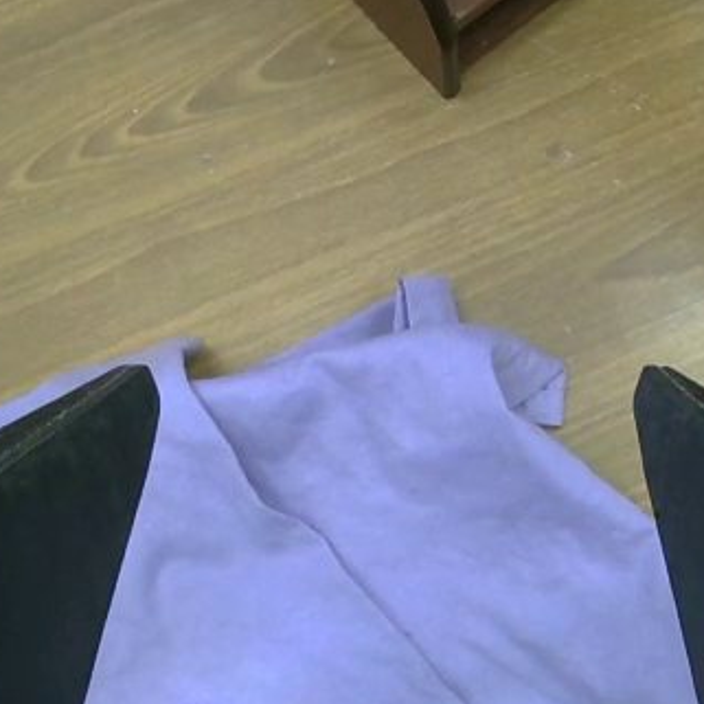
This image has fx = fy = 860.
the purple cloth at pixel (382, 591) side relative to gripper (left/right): Left
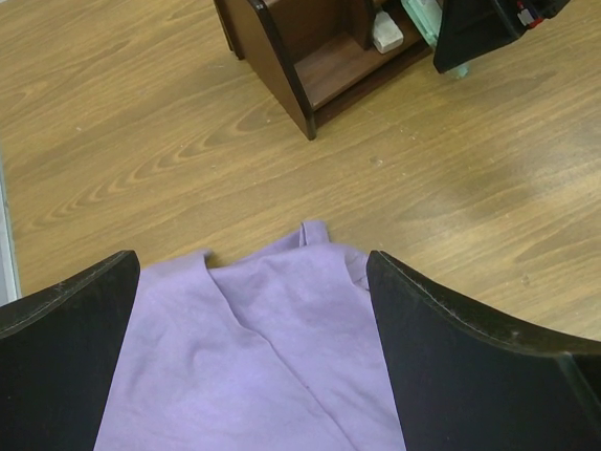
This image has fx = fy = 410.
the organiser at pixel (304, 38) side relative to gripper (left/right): Right
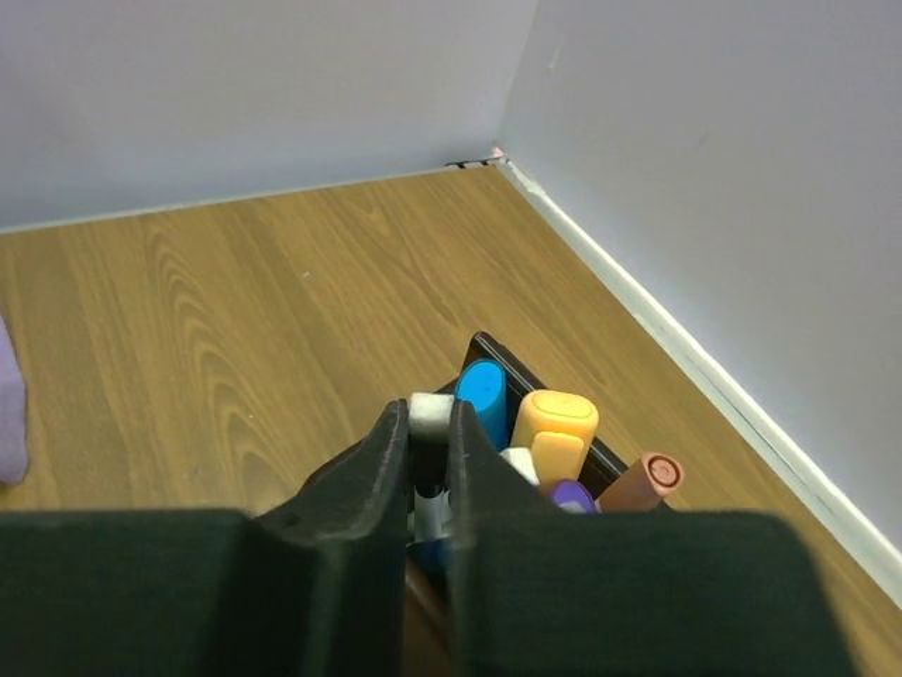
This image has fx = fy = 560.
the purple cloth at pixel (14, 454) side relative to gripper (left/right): Left
